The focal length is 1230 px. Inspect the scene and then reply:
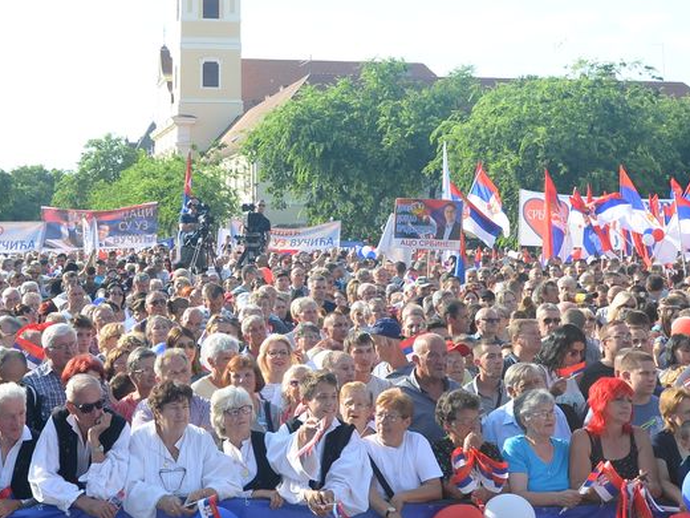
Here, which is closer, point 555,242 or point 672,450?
point 672,450

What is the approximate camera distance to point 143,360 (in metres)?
6.91

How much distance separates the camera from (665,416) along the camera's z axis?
6.51 meters

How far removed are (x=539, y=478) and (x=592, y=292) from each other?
9.89m

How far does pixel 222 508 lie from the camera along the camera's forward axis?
5.90 m

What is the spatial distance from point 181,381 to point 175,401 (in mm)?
735

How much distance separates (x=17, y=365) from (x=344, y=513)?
2.10 metres

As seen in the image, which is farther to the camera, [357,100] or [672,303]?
[357,100]

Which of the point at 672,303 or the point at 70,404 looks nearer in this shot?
the point at 70,404

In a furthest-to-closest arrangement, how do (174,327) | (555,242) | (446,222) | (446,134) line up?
(446,134) > (555,242) > (446,222) > (174,327)

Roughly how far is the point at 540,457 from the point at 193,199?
15207 millimetres

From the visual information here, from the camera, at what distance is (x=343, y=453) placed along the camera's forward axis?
19.9ft

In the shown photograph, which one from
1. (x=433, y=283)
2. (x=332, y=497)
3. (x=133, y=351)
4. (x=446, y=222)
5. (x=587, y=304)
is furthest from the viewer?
(x=446, y=222)

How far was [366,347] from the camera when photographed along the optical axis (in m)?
8.04

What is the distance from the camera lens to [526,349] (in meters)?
8.97

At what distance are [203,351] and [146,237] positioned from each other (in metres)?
13.9

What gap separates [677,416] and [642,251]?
22.0 meters

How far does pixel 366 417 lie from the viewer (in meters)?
6.21

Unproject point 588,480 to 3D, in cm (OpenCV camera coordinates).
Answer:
(117, 108, 630)

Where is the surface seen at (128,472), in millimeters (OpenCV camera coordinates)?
(-1036, 1021, 5862)

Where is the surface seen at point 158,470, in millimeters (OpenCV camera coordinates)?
(-894, 1018, 5902)

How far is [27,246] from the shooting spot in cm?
2332

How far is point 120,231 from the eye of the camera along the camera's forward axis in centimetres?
2136
